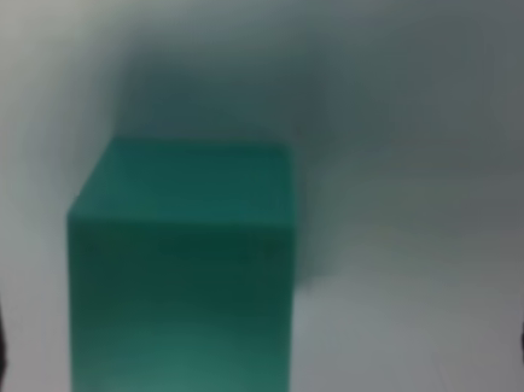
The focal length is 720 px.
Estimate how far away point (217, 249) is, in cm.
13.0
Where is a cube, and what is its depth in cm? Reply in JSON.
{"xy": [182, 265], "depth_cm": 13.1}
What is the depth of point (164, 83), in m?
0.162
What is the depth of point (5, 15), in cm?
16.0
